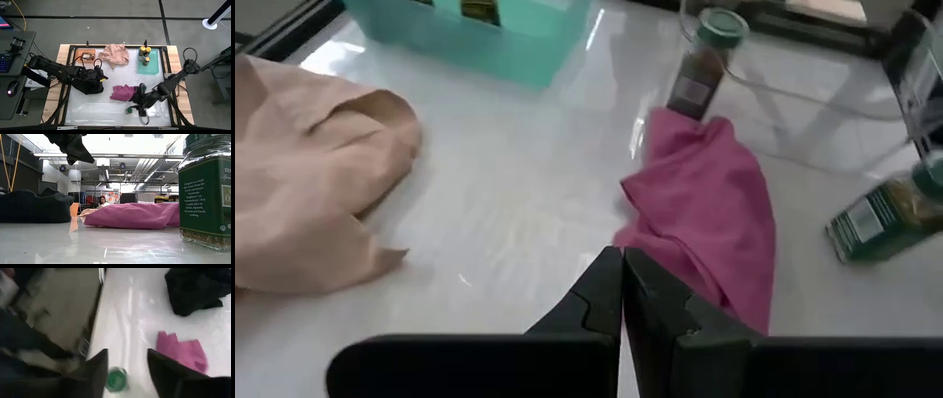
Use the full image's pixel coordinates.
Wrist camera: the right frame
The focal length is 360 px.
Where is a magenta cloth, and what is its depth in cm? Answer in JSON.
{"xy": [710, 210], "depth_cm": 29.0}
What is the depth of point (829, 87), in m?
0.479
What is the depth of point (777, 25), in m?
0.520
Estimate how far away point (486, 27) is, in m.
0.357
